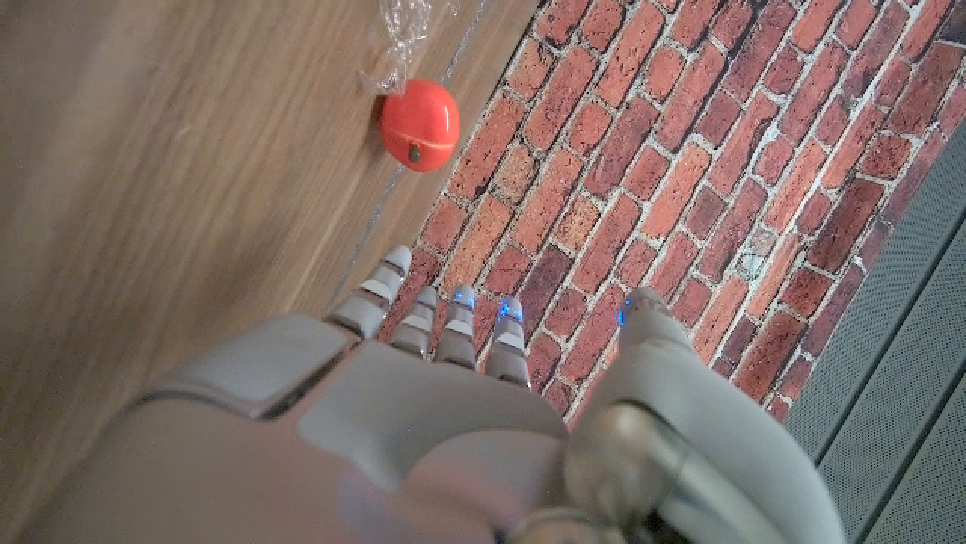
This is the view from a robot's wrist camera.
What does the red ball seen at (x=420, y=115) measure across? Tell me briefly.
I'd put it at 5.4 cm.
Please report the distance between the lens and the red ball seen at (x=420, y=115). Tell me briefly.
Around 22.8 cm.
